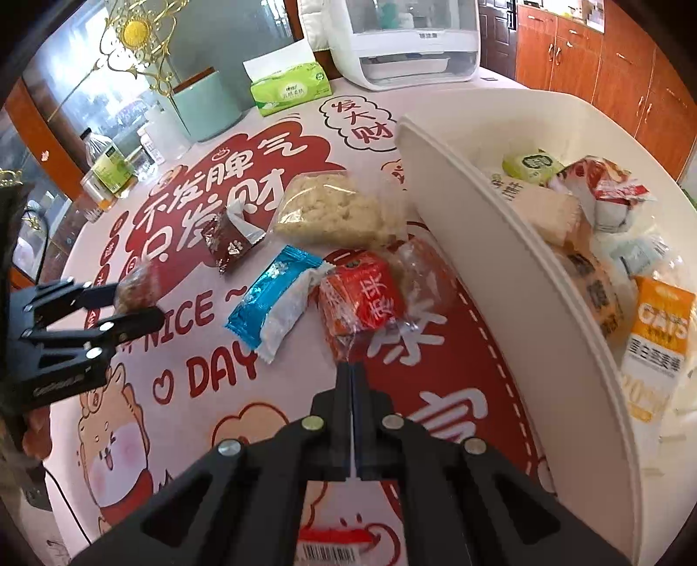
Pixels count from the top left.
Operator: Of the green tissue box located at <303, 83> and the blue packet, which sits deeper in the scene?
Robot: The green tissue box
Operator: Please, the length of the blue packet (mm)? Roughly is fine.
Robot: Around 74 mm
Operator: Can you tell how far the white bin is from the camera (mm)? Roughly is fine.
Robot: Around 77 mm
